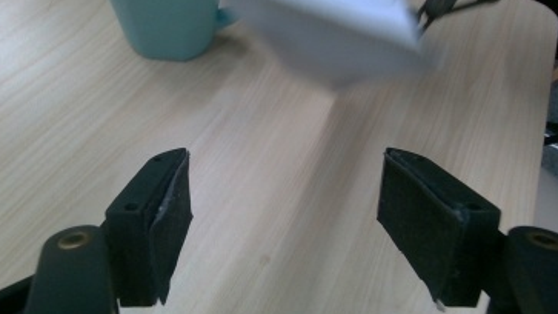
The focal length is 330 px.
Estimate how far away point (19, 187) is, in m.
0.20
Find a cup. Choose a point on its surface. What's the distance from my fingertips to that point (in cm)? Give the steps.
Where the fingertips would meet: pixel (280, 173), depth ≈ 11.4 cm
Cup: pixel (159, 6), depth ≈ 21.4 cm
Ahead = object depth - fingertip depth = 21.4 - 11.4 = 10.0 cm
Right of the fingertips ≈ -7.0 cm
Down from the fingertips ≈ -10.0 cm
Straight-line distance = sqrt(ahead^2 + right^2 + down^2) = sqrt(10.0^2 + (-7.0)^2 + (-10.0)^2) = 15.8 cm
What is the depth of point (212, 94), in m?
0.26
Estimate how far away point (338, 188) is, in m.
0.23
